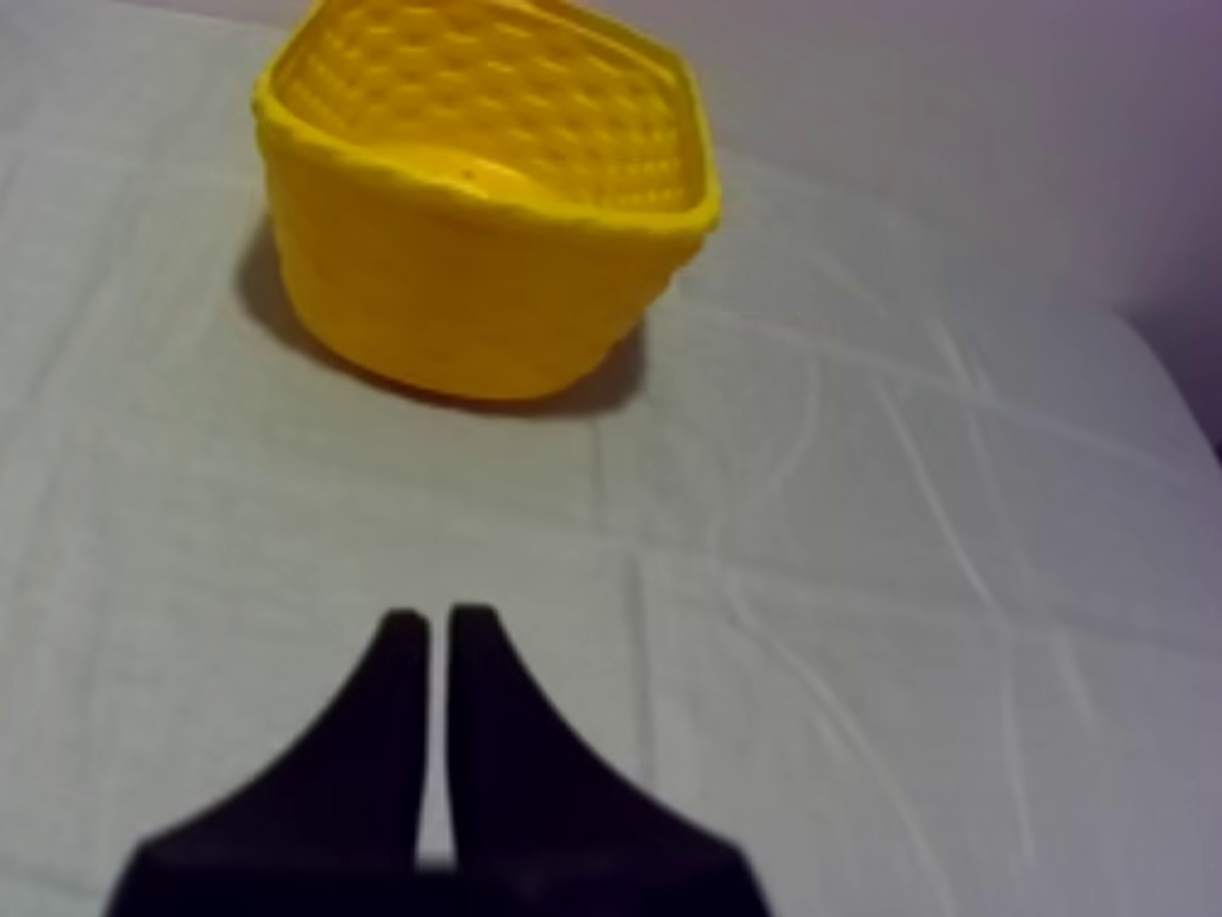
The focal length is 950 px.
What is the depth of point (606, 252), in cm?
31.6
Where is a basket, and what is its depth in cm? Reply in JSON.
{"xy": [484, 198], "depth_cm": 29.8}
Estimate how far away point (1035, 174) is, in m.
0.604
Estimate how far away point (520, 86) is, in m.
0.474
